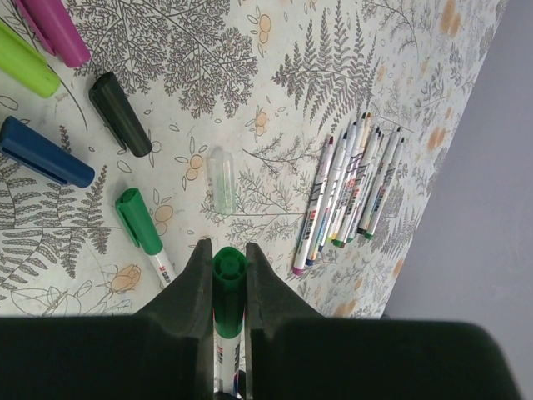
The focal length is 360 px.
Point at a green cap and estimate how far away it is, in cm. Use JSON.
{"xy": [230, 262], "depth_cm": 12.0}
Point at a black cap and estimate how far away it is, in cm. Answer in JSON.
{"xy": [107, 97], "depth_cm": 15.5}
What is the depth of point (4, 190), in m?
0.15
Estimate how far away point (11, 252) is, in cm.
15.8
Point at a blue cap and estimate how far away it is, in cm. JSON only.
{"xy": [27, 147], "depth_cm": 13.9}
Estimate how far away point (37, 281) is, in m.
0.17
